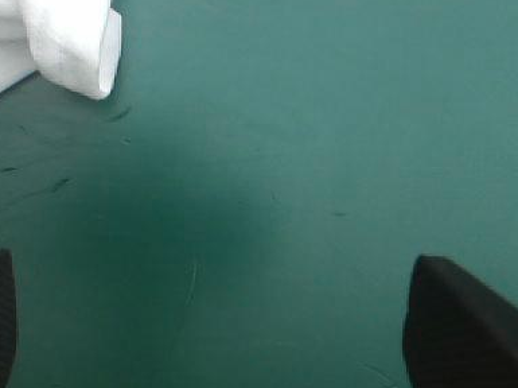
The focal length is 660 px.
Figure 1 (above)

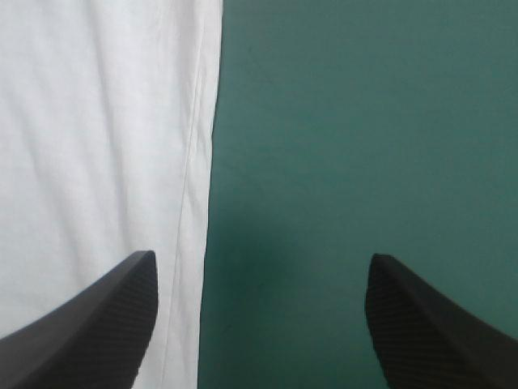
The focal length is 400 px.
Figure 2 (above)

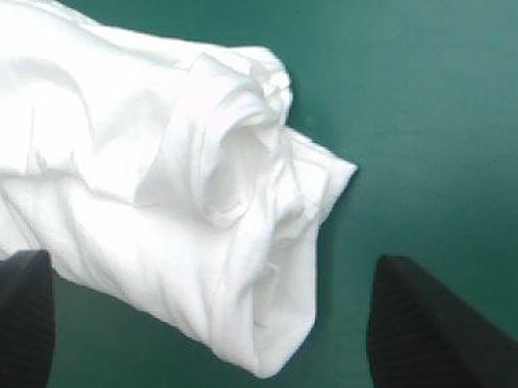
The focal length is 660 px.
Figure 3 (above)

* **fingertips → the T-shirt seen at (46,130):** 129 millimeters
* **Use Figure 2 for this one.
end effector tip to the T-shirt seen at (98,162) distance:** 177 millimeters
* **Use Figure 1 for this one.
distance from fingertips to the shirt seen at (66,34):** 133 millimeters
